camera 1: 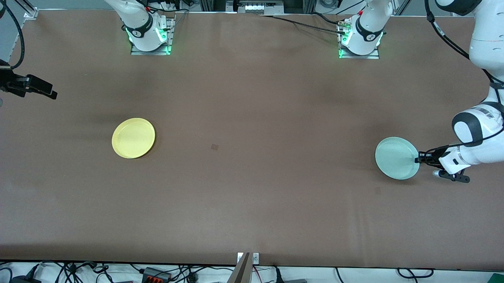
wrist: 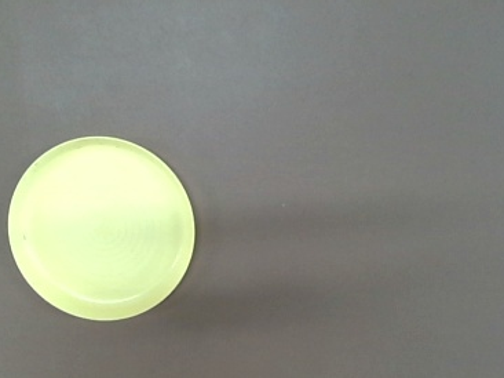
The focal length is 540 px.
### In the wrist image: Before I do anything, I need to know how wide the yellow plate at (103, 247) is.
18.7 centimetres

